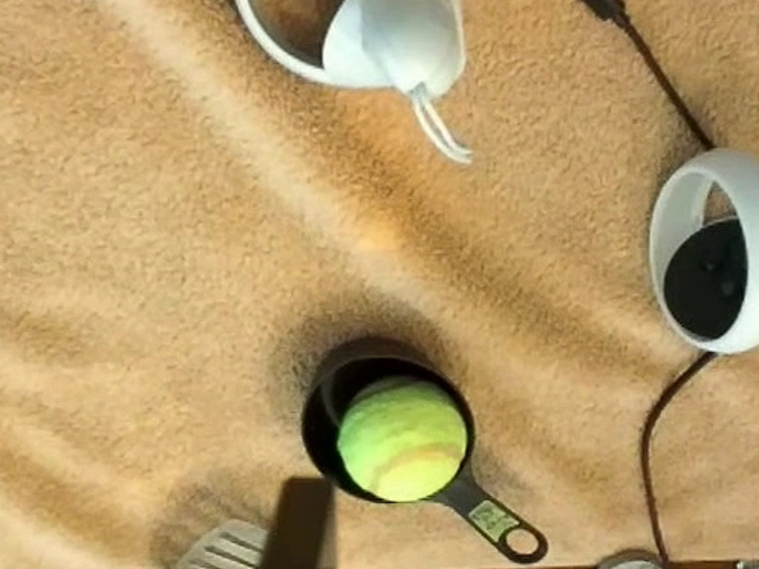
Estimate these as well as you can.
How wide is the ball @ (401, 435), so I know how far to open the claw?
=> 2.5in
